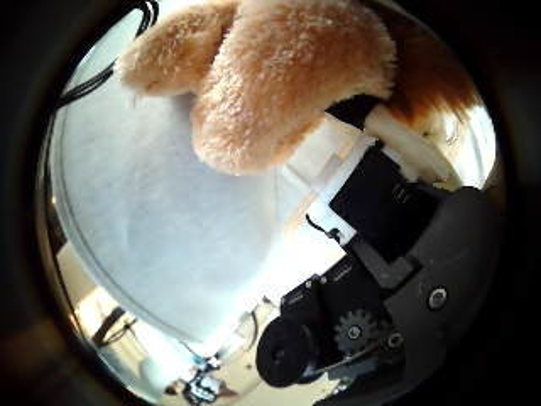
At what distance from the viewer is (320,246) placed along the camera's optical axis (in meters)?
0.138

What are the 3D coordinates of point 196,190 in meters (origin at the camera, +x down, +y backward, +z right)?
(-0.005, -0.066, -0.041)

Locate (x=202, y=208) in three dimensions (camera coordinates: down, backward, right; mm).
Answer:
(5, -71, -40)

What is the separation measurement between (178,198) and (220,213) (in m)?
0.031

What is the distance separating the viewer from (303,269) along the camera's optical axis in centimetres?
17.0

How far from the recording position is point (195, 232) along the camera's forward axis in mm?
69

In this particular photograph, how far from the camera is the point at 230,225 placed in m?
0.093

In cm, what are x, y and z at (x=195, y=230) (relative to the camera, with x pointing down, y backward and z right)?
(1.8, -6.9, -4.4)

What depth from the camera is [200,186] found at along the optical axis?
68mm

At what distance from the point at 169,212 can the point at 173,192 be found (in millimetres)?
10

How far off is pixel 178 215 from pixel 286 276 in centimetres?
20.4

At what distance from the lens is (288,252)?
0.566ft

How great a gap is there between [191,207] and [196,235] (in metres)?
0.019

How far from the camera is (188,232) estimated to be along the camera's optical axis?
65mm

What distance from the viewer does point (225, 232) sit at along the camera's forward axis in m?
0.089

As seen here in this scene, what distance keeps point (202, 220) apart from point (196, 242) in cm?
1.4

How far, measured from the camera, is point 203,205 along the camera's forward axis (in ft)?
0.235
